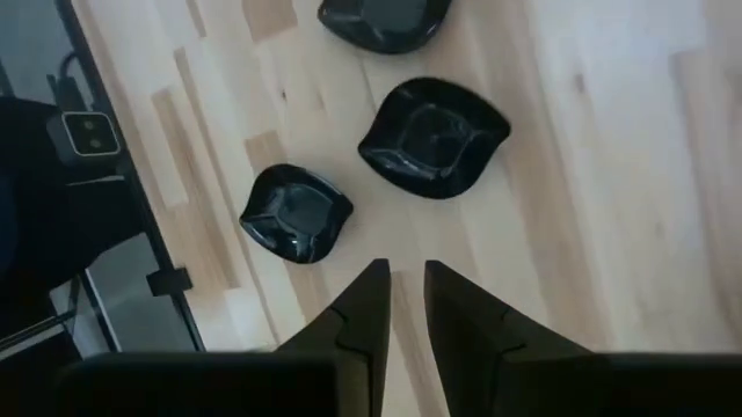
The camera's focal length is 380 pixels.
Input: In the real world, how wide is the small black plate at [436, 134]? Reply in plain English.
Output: About 88 mm across.
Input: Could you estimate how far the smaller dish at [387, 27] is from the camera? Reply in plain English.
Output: 272 mm from the camera.
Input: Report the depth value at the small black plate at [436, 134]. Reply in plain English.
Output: I'd say 270 mm.
